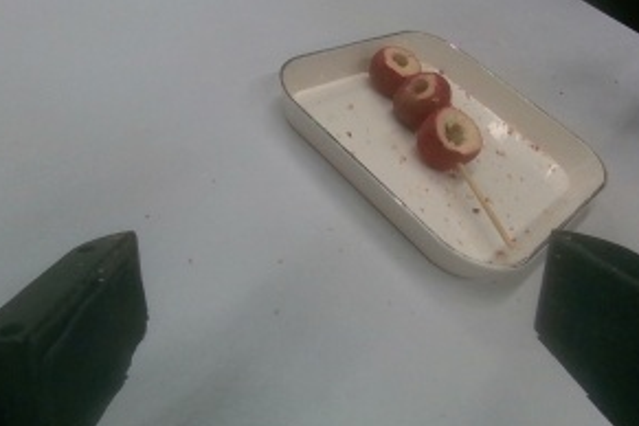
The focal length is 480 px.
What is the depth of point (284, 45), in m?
0.290
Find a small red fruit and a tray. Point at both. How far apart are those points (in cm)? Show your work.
Small red fruit: pixel (396, 64), depth ~ 26.9 cm
Tray: pixel (534, 170), depth ~ 27.3 cm
Gap across the image ~ 10.0 cm
Depth gap = 27.3 - 26.9 = 0.4 cm
Total distance = sqrt(gap across the image**2 + depth gap**2) = sqrt(10.0**2 + 0.4**2) = 10.0 cm
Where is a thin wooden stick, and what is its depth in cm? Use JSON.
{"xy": [471, 181], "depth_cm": 24.1}
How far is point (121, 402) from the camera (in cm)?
13.9
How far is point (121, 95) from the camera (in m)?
0.223
